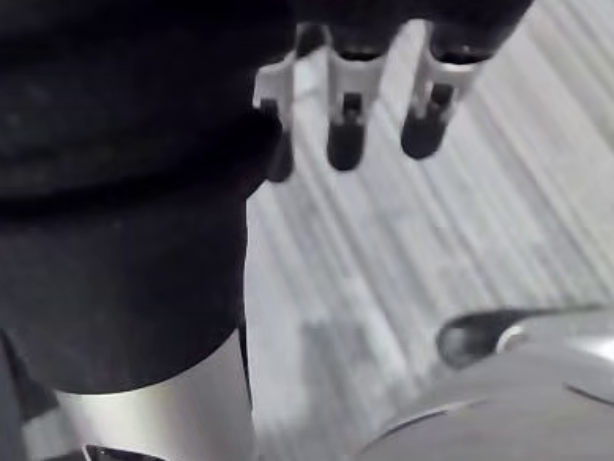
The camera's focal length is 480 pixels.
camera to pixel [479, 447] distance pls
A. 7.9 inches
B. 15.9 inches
A
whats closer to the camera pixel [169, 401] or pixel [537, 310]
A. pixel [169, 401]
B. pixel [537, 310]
A
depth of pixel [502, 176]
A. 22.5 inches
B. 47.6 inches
A
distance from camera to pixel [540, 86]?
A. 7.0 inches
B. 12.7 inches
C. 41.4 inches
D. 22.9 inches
D
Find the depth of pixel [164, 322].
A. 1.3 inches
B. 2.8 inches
B
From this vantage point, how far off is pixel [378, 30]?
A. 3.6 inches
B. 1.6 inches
A
